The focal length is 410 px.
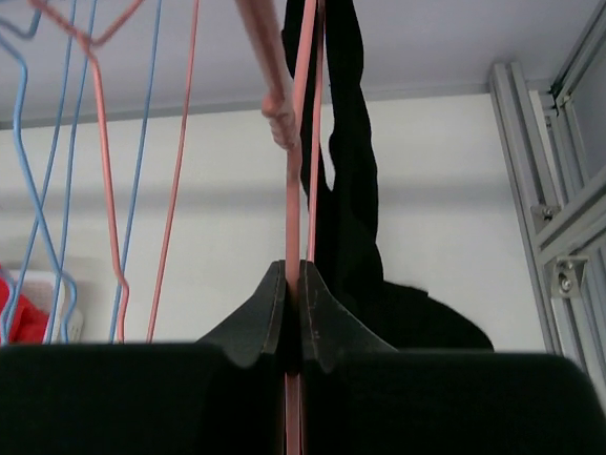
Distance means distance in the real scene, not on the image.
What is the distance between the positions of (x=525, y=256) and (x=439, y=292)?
12.4 centimetres

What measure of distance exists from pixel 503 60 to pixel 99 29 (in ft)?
2.052

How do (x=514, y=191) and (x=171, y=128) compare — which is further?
(x=171, y=128)

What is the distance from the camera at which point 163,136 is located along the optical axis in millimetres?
741

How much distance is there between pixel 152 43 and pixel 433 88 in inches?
18.14

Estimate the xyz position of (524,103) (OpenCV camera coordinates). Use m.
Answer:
(0.329, -0.184, 0.607)

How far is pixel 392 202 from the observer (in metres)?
0.613

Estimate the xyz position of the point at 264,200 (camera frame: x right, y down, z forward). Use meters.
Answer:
(-0.062, -0.043, 0.651)

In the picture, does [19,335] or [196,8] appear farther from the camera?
[196,8]

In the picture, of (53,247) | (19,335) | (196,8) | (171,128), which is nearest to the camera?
(19,335)

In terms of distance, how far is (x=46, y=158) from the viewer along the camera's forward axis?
2.525ft

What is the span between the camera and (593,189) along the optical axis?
0.383m

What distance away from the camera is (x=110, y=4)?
572 millimetres

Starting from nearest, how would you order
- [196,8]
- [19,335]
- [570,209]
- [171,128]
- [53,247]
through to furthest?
[570,209] < [19,335] < [196,8] < [53,247] < [171,128]

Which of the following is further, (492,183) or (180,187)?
(180,187)

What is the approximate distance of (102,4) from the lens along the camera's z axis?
573 millimetres

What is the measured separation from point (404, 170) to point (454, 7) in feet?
0.758

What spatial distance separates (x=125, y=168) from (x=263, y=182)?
26.2cm

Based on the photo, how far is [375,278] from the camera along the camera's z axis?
53.9 cm

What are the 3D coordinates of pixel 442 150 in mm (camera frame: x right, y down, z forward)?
(216, -119, 634)

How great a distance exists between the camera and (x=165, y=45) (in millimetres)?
637

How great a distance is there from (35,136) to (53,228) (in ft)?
0.761

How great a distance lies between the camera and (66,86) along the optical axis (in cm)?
73.3
